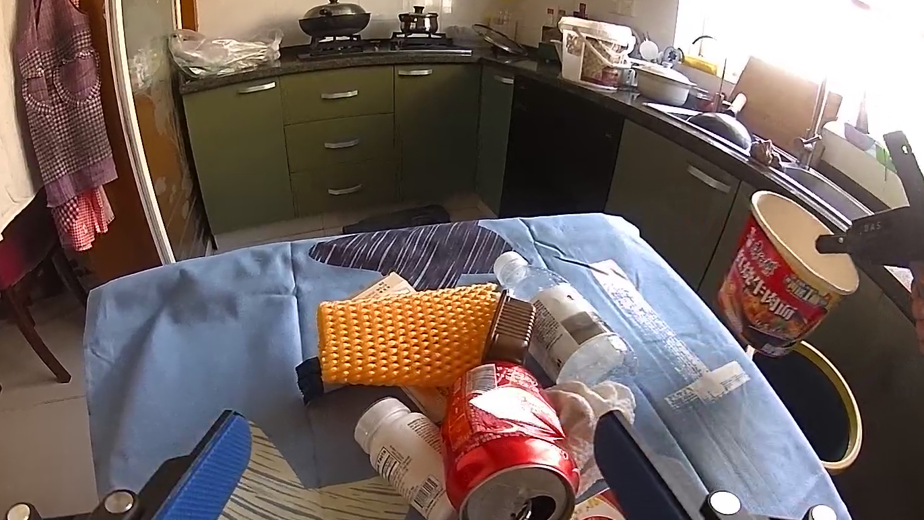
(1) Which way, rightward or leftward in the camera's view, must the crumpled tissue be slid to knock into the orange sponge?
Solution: leftward
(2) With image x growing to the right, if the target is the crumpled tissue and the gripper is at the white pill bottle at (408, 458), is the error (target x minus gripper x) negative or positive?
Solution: positive
